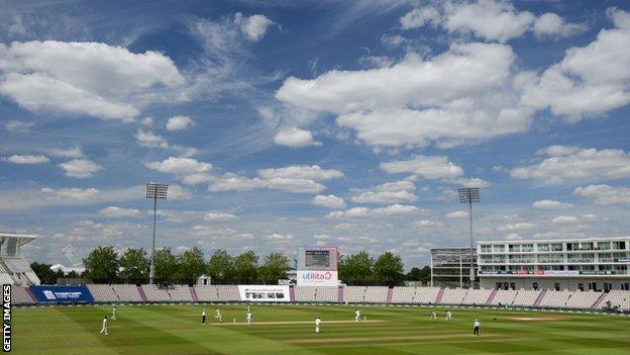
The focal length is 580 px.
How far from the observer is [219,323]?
6003 cm

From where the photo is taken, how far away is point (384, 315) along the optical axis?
77.5 metres

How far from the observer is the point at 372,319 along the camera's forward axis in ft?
229

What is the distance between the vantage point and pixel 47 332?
49062 millimetres

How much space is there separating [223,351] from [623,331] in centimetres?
4152

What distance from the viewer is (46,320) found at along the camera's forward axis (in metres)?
61.3

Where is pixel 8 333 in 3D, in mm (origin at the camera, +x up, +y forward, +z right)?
(-5946, 22047, -11719)

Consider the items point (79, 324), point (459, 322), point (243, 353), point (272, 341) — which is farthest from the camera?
point (459, 322)

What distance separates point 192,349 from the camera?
39.4 m

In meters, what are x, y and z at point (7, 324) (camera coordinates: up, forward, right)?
(-5.76, 22.67, -12.09)

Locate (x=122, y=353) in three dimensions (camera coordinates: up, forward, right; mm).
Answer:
(-11323, 37156, -12397)

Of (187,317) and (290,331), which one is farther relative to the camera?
(187,317)

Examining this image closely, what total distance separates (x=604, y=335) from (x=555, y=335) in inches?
193

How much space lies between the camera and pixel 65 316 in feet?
220

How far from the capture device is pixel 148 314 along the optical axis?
7312cm

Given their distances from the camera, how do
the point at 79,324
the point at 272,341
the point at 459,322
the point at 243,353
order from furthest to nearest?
1. the point at 459,322
2. the point at 79,324
3. the point at 272,341
4. the point at 243,353

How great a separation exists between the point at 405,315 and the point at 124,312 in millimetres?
37477

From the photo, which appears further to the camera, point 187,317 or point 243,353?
point 187,317

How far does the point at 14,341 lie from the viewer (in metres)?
41.8

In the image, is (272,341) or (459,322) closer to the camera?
(272,341)

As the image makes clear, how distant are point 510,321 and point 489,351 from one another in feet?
99.1

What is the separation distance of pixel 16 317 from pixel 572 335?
58061 mm

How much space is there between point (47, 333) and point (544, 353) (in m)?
39.2
